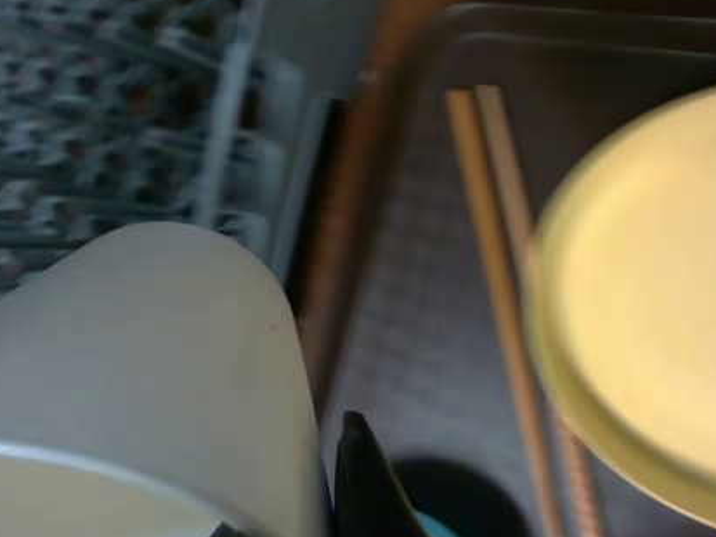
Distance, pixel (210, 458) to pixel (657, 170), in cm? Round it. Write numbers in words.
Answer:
twenty-six centimetres
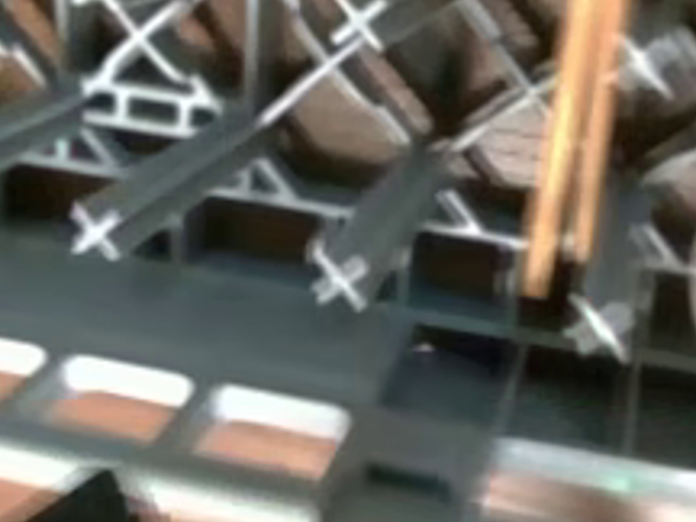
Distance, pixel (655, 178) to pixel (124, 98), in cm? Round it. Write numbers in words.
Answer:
fifteen centimetres
